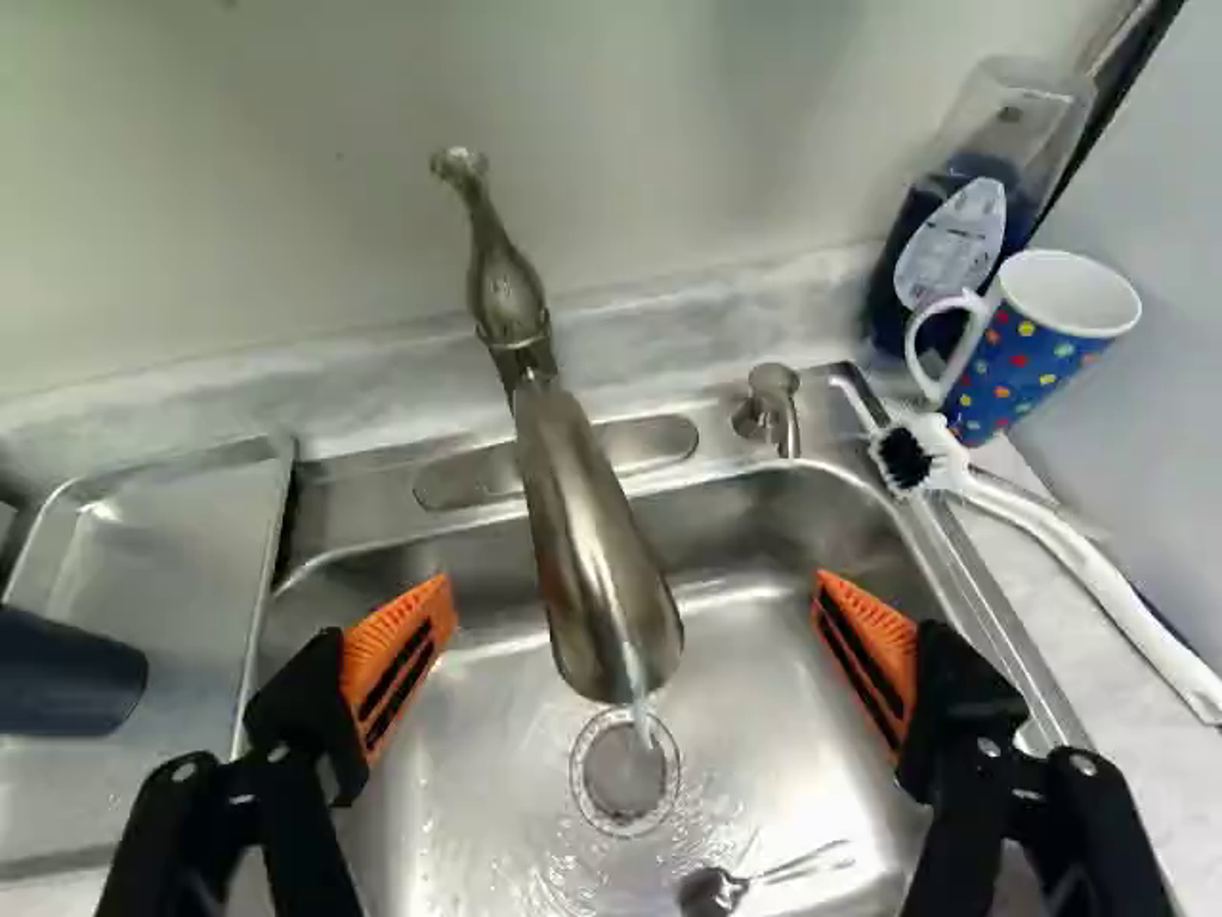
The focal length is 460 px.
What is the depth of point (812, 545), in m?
0.492
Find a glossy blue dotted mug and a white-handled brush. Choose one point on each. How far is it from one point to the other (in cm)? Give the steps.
Glossy blue dotted mug: at (1051, 314), depth ~ 31.7 cm
White-handled brush: at (919, 457), depth ~ 36.1 cm
Gap in the image plane ~ 12.1 cm
Depth gap = 36.1 - 31.7 = 4.4 cm
Total distance = sqrt(gap in the image plane**2 + depth gap**2) = sqrt(12.1**2 + 4.4**2) = 12.9 cm
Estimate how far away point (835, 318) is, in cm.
45.6
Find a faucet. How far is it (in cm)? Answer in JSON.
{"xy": [613, 616], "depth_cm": 15.7}
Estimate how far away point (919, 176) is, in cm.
34.9
